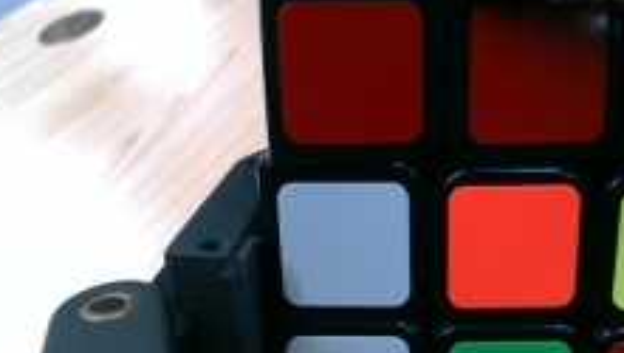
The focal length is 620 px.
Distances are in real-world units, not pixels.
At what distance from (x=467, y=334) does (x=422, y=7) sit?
4.3cm

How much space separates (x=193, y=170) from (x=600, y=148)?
265 mm

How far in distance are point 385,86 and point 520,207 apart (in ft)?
0.075

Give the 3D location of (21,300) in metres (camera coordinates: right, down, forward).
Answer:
(-0.121, 0.053, 0.285)

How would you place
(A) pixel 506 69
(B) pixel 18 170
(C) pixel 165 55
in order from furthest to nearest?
(C) pixel 165 55 → (B) pixel 18 170 → (A) pixel 506 69

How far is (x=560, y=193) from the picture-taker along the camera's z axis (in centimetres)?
7.4

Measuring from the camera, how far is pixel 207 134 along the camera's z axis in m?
0.341

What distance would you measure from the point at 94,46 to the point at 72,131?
10.3 cm

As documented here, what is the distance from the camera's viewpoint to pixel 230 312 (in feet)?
0.254

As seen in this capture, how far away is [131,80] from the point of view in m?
0.407

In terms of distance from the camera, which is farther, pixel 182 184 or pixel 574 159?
pixel 182 184

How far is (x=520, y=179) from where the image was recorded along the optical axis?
7.4 centimetres

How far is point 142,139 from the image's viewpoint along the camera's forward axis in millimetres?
353

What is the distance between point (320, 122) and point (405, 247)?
0.063 ft

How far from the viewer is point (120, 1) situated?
0.509 m

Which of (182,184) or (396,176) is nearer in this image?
(396,176)

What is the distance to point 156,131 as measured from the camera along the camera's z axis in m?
0.355

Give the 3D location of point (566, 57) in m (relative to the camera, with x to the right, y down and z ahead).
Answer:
(0.030, -0.014, 0.070)

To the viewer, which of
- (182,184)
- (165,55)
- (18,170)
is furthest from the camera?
(165,55)

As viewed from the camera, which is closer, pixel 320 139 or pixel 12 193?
pixel 320 139

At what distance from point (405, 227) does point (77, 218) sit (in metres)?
0.267

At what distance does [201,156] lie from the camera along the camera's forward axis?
1.071 feet

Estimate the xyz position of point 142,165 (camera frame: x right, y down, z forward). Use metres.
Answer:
(-0.085, -0.006, 0.336)
